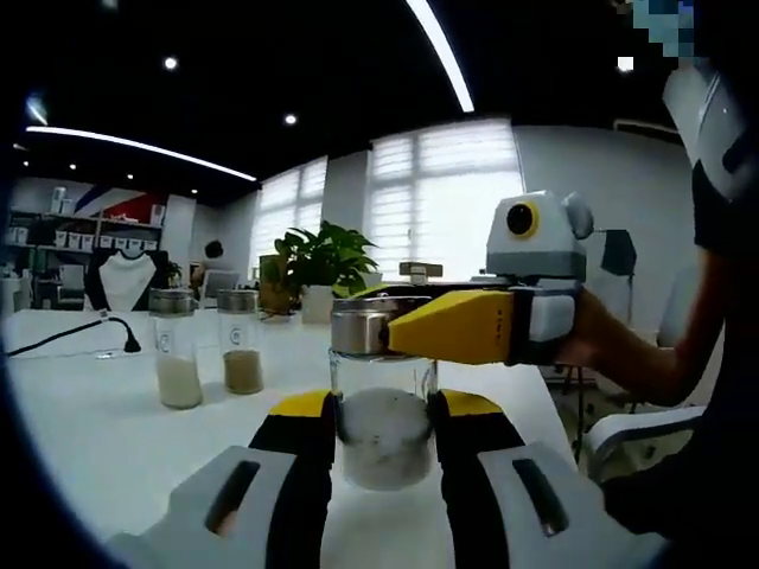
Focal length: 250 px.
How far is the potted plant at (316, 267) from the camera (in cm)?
89.2
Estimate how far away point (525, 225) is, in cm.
14.9
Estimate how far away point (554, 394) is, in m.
1.505
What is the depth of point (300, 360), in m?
0.404
